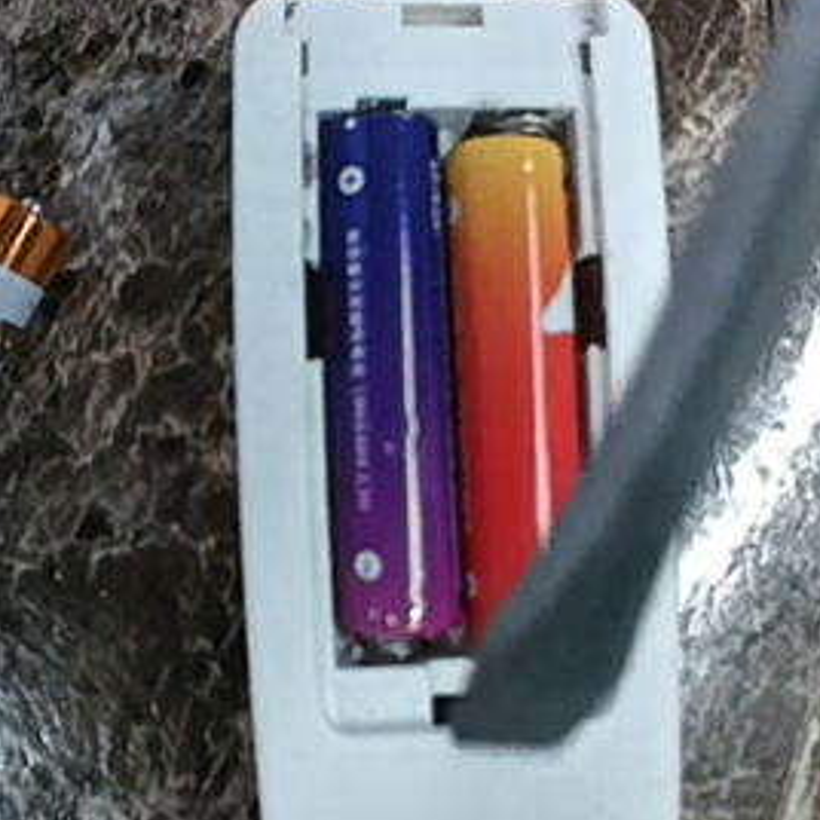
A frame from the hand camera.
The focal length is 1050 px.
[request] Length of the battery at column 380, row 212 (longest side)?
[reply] It's 4.3 centimetres long.
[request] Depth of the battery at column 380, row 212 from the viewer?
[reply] 8.2 centimetres, roughly.
